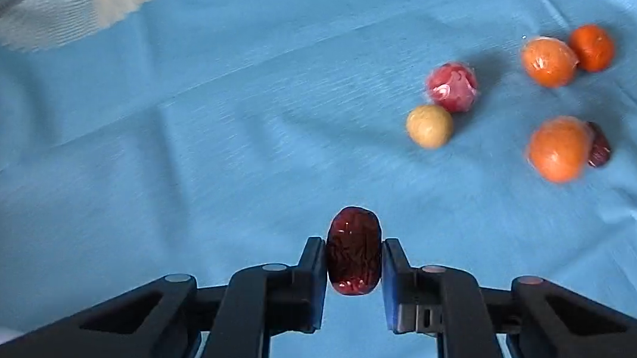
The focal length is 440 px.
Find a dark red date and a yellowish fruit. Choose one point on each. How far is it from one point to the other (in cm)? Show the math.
Dark red date: at (353, 244), depth ≈ 13.3 cm
Yellowish fruit: at (429, 123), depth ≈ 25.6 cm
Difference across the image ≈ 6.0 cm
Depth difference = 25.6 - 13.3 = 12.3 cm
Distance = √(difference across the image² + depth difference²) = √(6.0² + 12.3²) = 13.7 cm
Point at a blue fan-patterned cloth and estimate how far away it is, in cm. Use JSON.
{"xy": [164, 80], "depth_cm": 29.6}
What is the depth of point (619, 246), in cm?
22.8
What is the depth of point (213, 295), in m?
0.09
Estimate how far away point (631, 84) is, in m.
0.29
